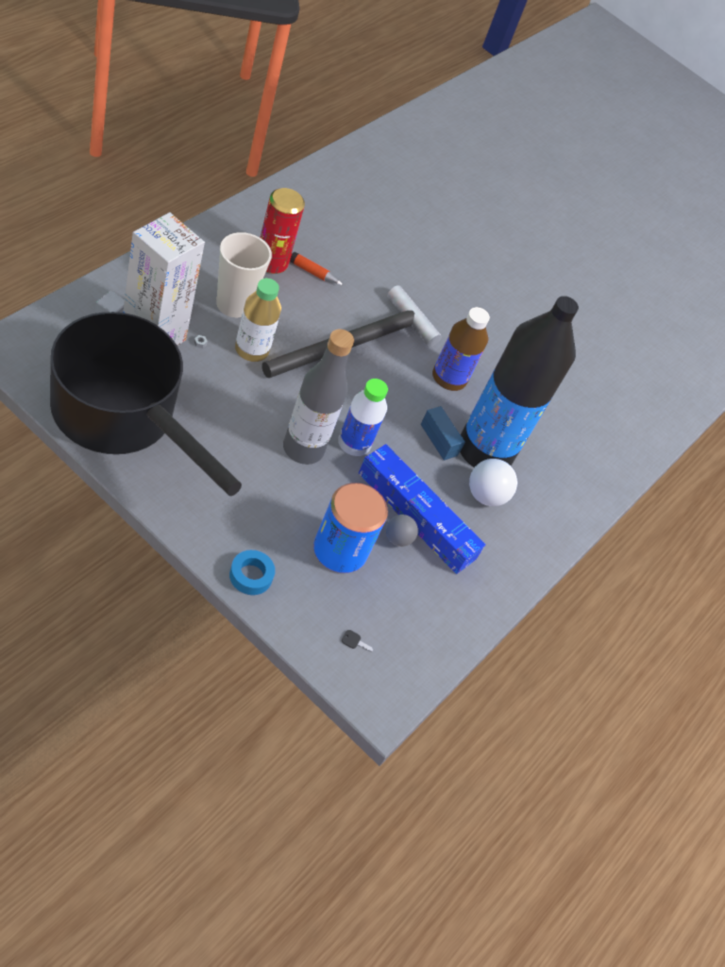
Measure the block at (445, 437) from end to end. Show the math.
Actual span ≈ 7.9 cm
Endpoints: (427, 410), (457, 455)
Span in pixels = sqrt((457 - 427)^2 + (455 - 410)^2) = 54 px
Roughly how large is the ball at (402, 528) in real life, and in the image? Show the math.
Actual span ≈ 4.1 cm
Endpoints: (402, 515), (402, 546)
Span in pixels = 546 - 515 = 31 px
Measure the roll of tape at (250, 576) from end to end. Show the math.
Actual span ≈ 5.9 cm
Endpoints: (245, 593), (259, 551)
Span in pixels = sqrt((259 - 245)^2 + (593 - 551)^2) = 44 px
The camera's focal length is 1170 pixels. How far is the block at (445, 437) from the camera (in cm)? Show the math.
Distance from the camera = focal length * actual span / span in pixels = 1170 * 7.9 / 54 = 171.2 cm
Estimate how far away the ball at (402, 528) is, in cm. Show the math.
Distance from the camera = focal length * actual span / span in pixels = 1170 * 4.1 / 31 = 154.7 cm
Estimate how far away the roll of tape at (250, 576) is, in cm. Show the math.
Distance from the camera = focal length * actual span / span in pixels = 1170 * 5.9 / 44 = 156.9 cm
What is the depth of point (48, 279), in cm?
255.6
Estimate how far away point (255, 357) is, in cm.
170.0
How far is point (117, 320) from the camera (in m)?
1.580
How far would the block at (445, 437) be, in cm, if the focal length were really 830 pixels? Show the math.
Distance from the camera = focal length * actual span / span in pixels = 830 * 7.9 / 54 = 121.4 cm
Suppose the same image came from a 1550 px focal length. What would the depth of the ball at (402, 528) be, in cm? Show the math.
Distance from the camera = focal length * actual span / span in pixels = 1550 * 4.1 / 31 = 205.0 cm
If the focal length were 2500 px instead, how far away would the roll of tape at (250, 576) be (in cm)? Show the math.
Distance from the camera = focal length * actual span / span in pixels = 2500 * 5.9 / 44 = 335.2 cm
